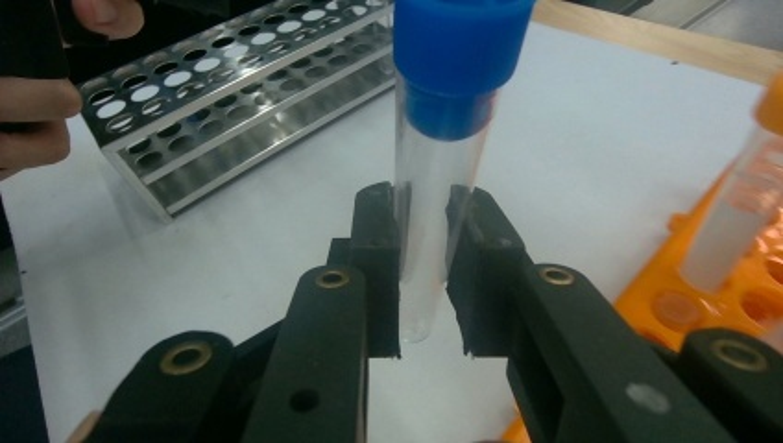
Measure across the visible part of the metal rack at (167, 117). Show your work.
Actual size ≈ 23.4 cm
Edge pixels: (109, 160), (385, 22)
Size in pixels = sqrt((385 - 109)^2 + (160 - 22)^2) = 309 px
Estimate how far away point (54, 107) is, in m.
0.174
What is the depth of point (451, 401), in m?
0.187
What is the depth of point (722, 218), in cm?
13.3
